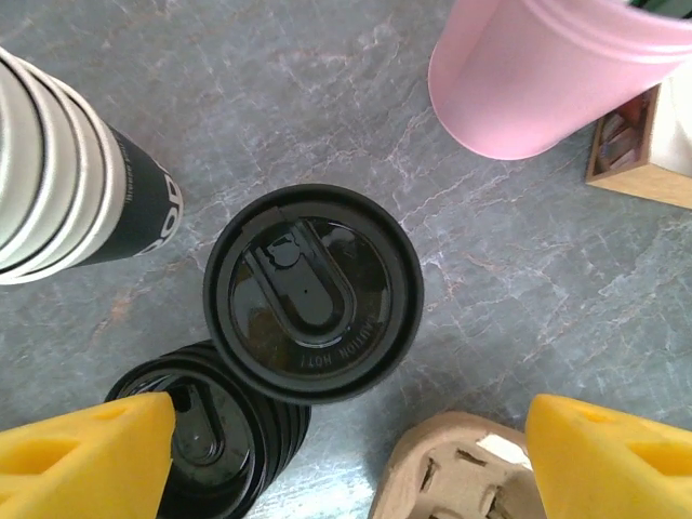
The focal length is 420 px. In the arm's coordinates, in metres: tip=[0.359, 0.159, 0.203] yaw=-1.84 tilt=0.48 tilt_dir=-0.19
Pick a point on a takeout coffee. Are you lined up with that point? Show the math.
Takeout coffee: at (315, 293)
Where the gripper would land: (358, 353)
Offset right in the image: about -0.016 m
Offset up in the image: about 0.023 m
Image right, in the arm's axes = (cos(yaw), sin(yaw)) = (cos(-1.84), sin(-1.84)) = (-0.266, -0.964)
Image up, in the arm's axes = (-sin(yaw), cos(yaw)) = (0.964, -0.266)
Move = offset right * image right + offset up * image up = -0.016 * (-0.266, -0.964) + 0.023 * (0.964, -0.266) = (0.026, 0.009) m
New position = tip + move = (0.359, 0.159) + (0.026, 0.009) = (0.385, 0.168) m
Distance to move = sqrt(0.026^2 + 0.009^2) = 0.028 m
Lined up (within 0.02 m)? 0.028 >= 0.02, so no
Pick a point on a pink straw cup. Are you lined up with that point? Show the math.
Pink straw cup: at (562, 76)
Where the gripper would land: (358, 353)
Offset right in the image: about 0.081 m
Offset up in the image: about 0.108 m
Image right, in the arm's axes = (cos(yaw), sin(yaw)) = (cos(-1.84), sin(-1.84)) = (-0.266, -0.964)
Image up, in the arm's axes = (-sin(yaw), cos(yaw)) = (0.964, -0.266)
Move = offset right * image right + offset up * image up = 0.081 * (-0.266, -0.964) + 0.108 * (0.964, -0.266) = (0.083, -0.107) m
New position = tip + move = (0.359, 0.159) + (0.083, -0.107) = (0.442, 0.052) m
Distance to move = sqrt(0.083^2 + (-0.107)^2) = 0.135 m
Lined up (within 0.02 m)? 0.135 >= 0.02, so no
